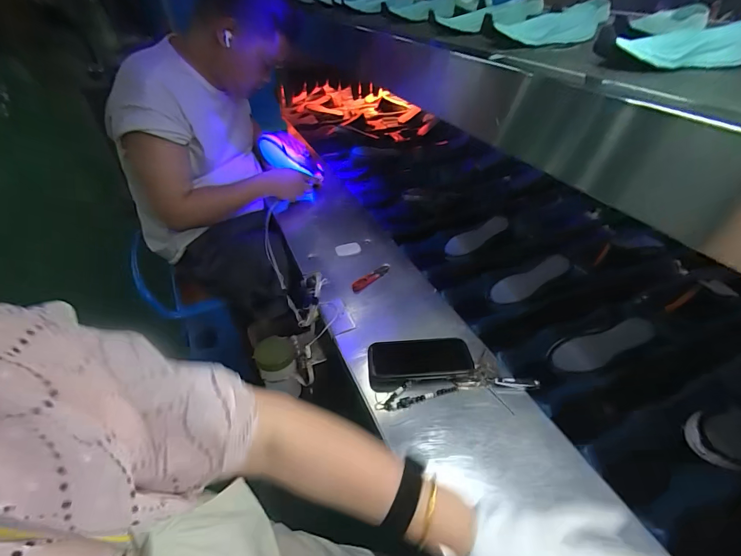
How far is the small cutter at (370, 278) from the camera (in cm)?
78.2
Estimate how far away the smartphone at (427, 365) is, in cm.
60.4
